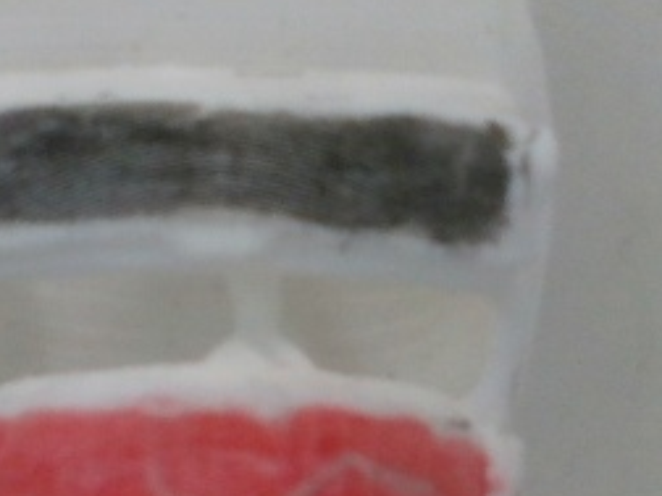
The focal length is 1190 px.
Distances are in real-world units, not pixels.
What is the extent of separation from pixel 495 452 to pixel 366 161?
0.357ft

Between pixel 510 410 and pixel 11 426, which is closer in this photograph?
pixel 11 426

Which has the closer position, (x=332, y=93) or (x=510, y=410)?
(x=332, y=93)

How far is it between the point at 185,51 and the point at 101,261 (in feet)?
0.059

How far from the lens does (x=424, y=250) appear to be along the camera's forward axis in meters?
0.098

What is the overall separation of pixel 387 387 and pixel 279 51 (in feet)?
0.093

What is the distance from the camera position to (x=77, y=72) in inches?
3.69

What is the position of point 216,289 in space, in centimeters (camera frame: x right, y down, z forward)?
(-0.9, 0.3, 9.5)

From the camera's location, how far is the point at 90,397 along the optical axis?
0.298ft

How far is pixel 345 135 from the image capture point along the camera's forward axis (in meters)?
0.095

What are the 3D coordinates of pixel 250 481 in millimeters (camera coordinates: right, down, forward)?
(-6, 18, 90)

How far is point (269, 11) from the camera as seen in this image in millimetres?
97

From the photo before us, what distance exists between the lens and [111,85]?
9.3 cm

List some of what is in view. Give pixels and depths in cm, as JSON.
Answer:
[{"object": "dark strap", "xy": [224, 171], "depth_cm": 9.3}, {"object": "red strap", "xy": [219, 484], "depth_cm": 9.0}, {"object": "shoe", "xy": [219, 310], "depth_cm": 9.5}]

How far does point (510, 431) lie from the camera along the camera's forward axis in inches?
7.76

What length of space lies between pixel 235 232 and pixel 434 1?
0.027 meters

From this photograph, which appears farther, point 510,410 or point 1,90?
point 510,410

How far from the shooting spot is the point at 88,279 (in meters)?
0.095
